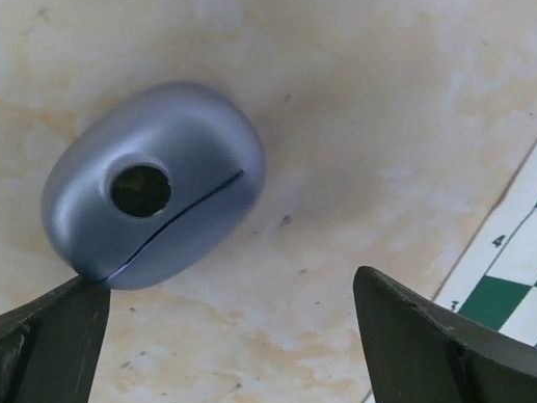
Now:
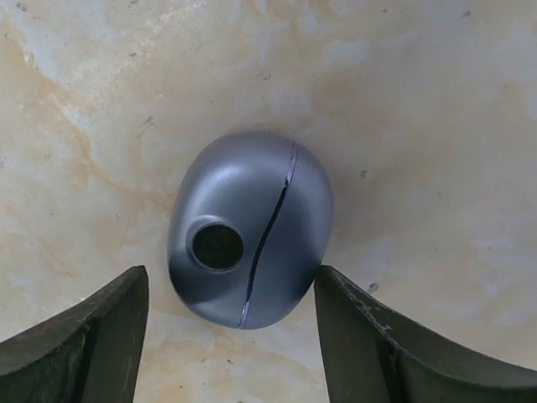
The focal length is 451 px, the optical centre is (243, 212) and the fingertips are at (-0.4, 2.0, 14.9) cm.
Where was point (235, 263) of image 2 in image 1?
[158, 211]
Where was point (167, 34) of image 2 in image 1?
out of view
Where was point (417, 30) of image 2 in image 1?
out of view
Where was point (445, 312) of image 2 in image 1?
[351, 240]
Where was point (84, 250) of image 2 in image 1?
out of view
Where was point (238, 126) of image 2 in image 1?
[158, 33]
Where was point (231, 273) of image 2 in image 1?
[151, 222]
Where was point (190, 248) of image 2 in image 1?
[108, 191]
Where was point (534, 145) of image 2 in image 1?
[437, 78]
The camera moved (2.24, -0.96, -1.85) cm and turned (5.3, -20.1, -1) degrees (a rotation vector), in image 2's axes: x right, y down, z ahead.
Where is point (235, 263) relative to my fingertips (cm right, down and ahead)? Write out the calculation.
Same point in image 1: (158, 211)
Lens distortion: small
Corrected for the turn = (158, 211) rotated by (-5.3, 20.1, 1) degrees = (318, 253)
Parallax in x = 318 - 235 = 83 px
Pixels from centre = 318 - 243 = 75 px
Depth = (focal length × move right - pixels from centre × move ahead) / parallax = (451 × 2.24 - 75 × (-1.85)) / 83 = (1010.24 - (-138.75)) / 83 = 1148.99 / 83 = 13.8 cm
Right of the camera = (x - centre x) × depth / focal length = (235 - 243) × 13.8 / 451 = -0.2 cm
Down from the camera = (y - centre y) × depth / focal length = (263 - 212) × 13.8 / 451 = 1.6 cm
Offset = (right, down, depth) - fingertips = (-0.2, 1.6, 13.8) - (-0.4, 2.0, 14.9) = (0.2, -0.4, -1.1) cm
If I closed now, would that point be between the fingertips? maybe
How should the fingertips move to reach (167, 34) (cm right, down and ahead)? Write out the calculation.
Same point in image 1: out of view, so can't triangulate
Estimated depth ≈ 13.3 cm
Right of the camera = (x - centre x) × depth / focal length = (167 - 243) × 13.3 / 451 = -2.2 cm
Down from the camera = (y - centre y) × depth / focal length = (34 - 212) × 13.3 / 451 = -5.2 cm
Offset = (right, down, depth) - fingertips = (-2.2, -5.2, 13.3) - (-0.4, 2.0, 14.9) = (-1.8, -7.2, -1.6) cm
If I closed now, would that point be between the fingertips? no
